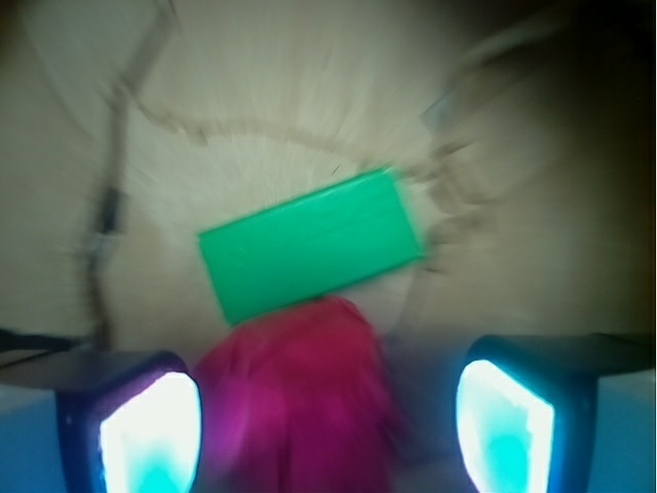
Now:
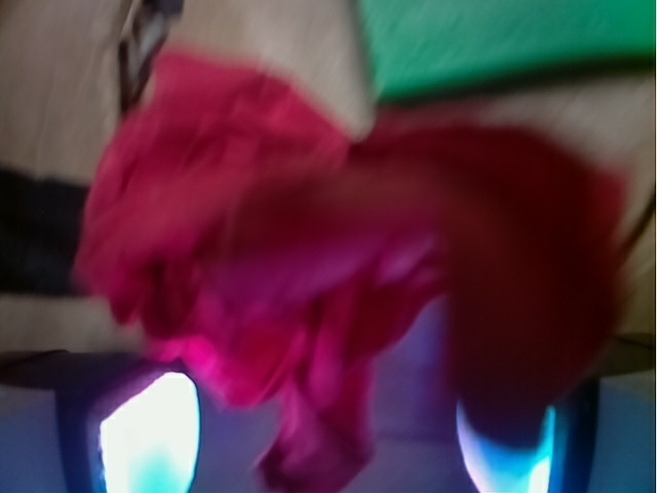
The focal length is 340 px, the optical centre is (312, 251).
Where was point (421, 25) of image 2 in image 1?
[255, 238]
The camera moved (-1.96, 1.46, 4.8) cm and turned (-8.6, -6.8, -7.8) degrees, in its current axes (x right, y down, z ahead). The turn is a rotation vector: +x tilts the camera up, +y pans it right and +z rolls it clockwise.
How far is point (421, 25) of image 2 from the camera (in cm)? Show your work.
Match in image 1: (255, 238)
Lens distortion: too large to triangulate
Depth by eye ≈ 4.9 cm
